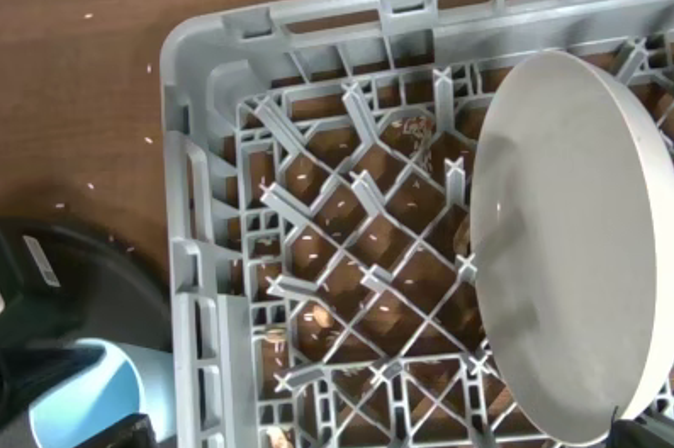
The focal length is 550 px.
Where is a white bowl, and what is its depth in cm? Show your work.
Position in the image: (578, 214)
Opposite edges: (579, 60), (579, 443)
Apparent size = 443 − 60 = 383 px
Actual size ≈ 17.1 cm
Distance from the camera = focal length × actual size / apparent size = 550 × 17.1 / 383 = 24.6 cm
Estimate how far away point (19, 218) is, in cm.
43.4
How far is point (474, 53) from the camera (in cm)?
37.8
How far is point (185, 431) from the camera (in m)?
0.295
